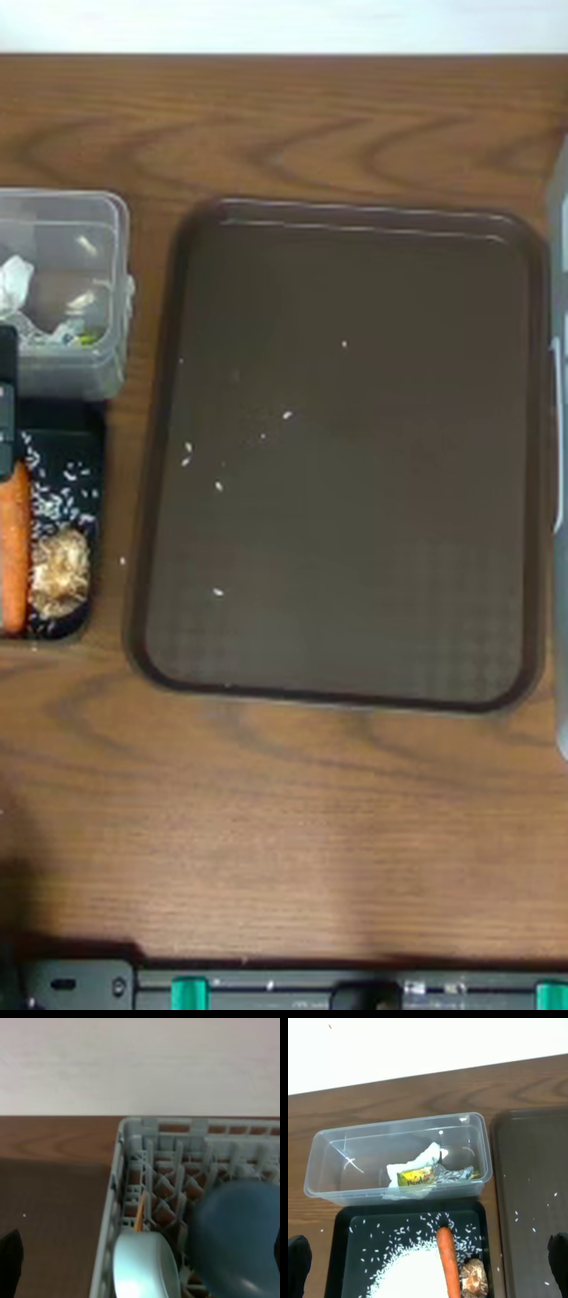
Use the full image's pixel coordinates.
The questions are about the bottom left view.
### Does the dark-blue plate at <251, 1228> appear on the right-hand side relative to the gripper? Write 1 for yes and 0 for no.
1

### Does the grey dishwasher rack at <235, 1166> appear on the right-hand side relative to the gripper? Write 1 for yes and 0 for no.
1

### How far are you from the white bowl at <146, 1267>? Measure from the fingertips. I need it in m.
~0.201 meters

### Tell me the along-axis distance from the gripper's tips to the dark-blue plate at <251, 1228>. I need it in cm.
~19.4 centimeters

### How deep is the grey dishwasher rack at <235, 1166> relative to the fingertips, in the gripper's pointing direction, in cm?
~37.5 centimeters

